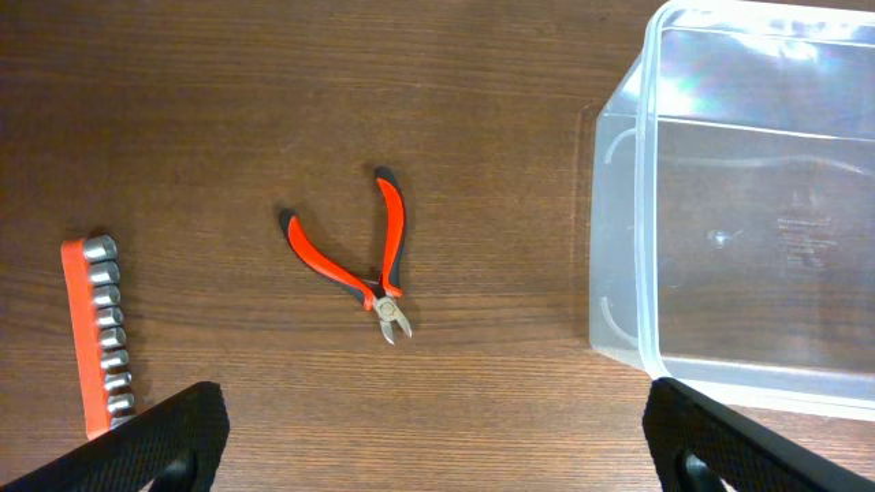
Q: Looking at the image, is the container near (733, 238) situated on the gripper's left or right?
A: It's right for the container near (733, 238).
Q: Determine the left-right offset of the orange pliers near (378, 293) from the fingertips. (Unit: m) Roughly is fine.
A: 0.04 m left, more or less.
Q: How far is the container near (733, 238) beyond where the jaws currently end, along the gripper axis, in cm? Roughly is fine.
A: Approx. 20 cm.
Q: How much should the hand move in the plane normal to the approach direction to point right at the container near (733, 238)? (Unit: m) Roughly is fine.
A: You'd move 0.20 m right and 0.05 m down.
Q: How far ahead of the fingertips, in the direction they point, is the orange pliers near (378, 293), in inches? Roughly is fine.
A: Approximately 6 in.
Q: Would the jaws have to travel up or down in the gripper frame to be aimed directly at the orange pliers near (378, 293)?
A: The gripper should go down.
